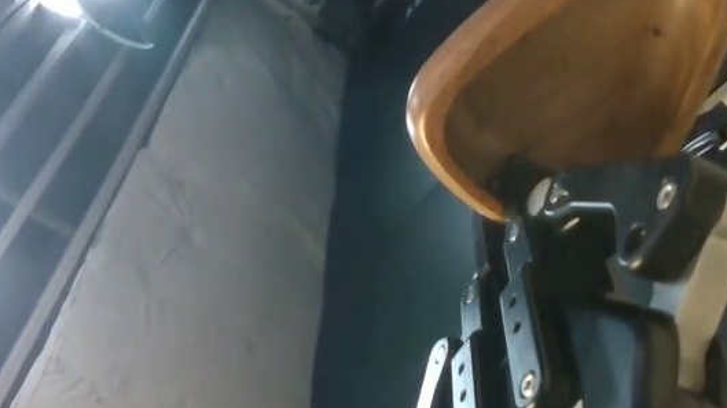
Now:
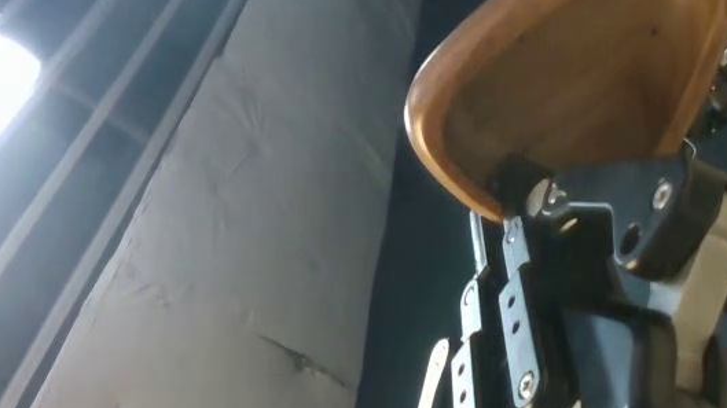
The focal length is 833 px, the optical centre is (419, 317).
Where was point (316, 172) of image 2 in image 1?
[249, 256]
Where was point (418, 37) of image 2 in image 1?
[342, 123]
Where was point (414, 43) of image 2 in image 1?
[339, 129]
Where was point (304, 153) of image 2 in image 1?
[236, 238]
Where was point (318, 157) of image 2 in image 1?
[250, 241]
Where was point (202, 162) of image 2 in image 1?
[132, 252]
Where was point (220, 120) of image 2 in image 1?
[148, 209]
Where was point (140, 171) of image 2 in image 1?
[67, 264]
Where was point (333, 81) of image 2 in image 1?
[261, 167]
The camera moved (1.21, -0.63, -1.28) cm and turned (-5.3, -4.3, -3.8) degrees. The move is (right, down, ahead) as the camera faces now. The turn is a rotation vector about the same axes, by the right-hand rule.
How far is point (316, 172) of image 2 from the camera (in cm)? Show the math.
Same point in image 1: (249, 256)
Lens distortion: small
Corrected for the turn = (249, 256) rotated by (5.3, 4.3, 3.8) degrees = (319, 170)
Parallax in x = 319 - 316 = 3 px, too small to triangulate
Depth by eye ≈ 257.6 cm
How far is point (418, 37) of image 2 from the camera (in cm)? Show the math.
Same point in image 1: (342, 123)
Lens distortion: small
Corrected for the turn = (342, 123) rotated by (5.3, 4.3, 3.8) degrees = (419, 38)
Parallax in x = 419 - 418 = 1 px, too small to triangulate
Depth by eye ≈ 372.6 cm
